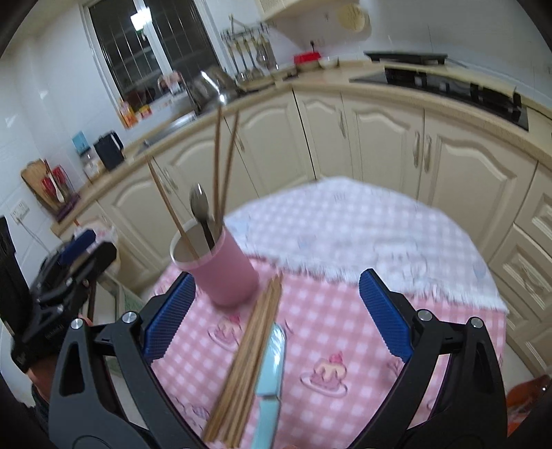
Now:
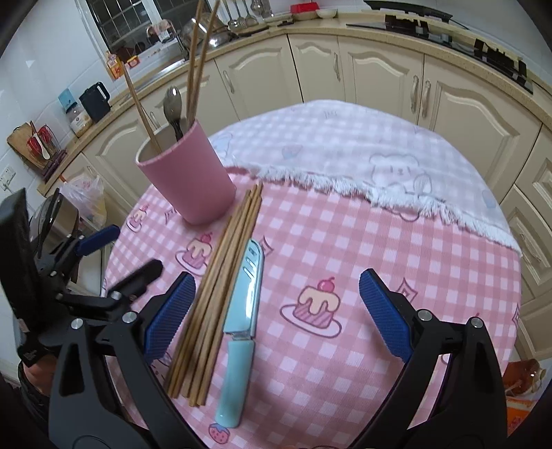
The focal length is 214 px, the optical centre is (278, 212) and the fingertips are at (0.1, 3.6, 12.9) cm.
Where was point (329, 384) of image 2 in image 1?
[338, 428]
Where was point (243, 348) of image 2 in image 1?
[271, 405]
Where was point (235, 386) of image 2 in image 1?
[265, 432]
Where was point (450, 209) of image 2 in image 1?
[441, 289]
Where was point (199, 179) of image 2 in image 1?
[230, 277]
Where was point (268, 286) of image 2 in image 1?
[290, 360]
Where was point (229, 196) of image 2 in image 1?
[253, 283]
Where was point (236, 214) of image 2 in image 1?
[261, 302]
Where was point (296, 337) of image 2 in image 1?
[312, 397]
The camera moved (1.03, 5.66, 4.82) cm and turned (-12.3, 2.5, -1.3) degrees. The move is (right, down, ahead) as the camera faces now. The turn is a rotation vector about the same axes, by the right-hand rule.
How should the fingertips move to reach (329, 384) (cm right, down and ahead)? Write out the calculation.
In image 1: (338, 428)
Lens distortion: too large to triangulate
Depth ≈ 12.3 cm
Right of the camera ≈ 4.0 cm
Down from the camera ≈ 13.5 cm
From the fingertips = (right, down, depth) - fingertips = (4.0, 13.5, 12.3) - (0.1, 3.6, 12.9) = (3.9, 9.9, -0.6) cm
Between the fingers? no
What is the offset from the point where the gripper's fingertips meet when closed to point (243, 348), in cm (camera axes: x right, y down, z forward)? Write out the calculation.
In image 1: (271, 405)
Lens distortion: too large to triangulate
Depth ≈ 15.2 cm
Right of the camera ≈ -3.0 cm
Down from the camera ≈ 11.5 cm
From the fingertips = (right, down, depth) - fingertips = (-3.0, 11.5, 15.2) - (0.1, 3.6, 12.9) = (-3.1, 7.9, 2.3) cm
Between the fingers? no
